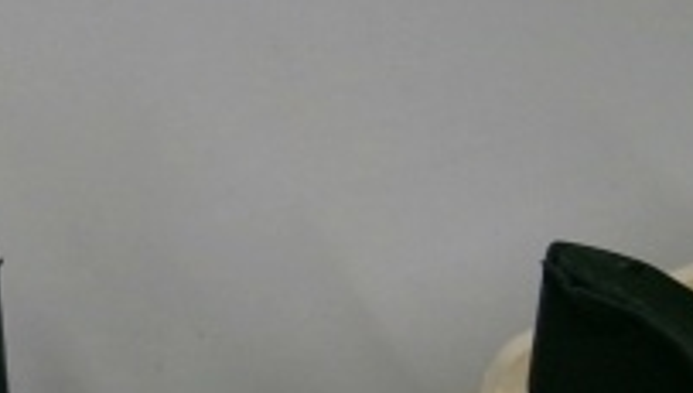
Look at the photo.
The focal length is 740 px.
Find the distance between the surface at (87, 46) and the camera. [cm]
20.4
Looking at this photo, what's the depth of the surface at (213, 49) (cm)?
22.4
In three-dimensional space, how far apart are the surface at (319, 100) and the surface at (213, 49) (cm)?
3.6
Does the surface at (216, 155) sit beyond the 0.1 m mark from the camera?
Yes.
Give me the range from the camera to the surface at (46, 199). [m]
0.175
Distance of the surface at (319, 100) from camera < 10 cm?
No.
